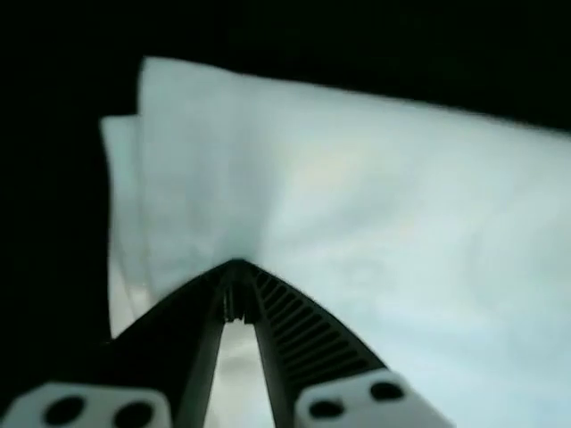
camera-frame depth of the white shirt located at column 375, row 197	6 in
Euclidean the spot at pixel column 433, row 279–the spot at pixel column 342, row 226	2 in
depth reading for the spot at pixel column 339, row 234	6 in
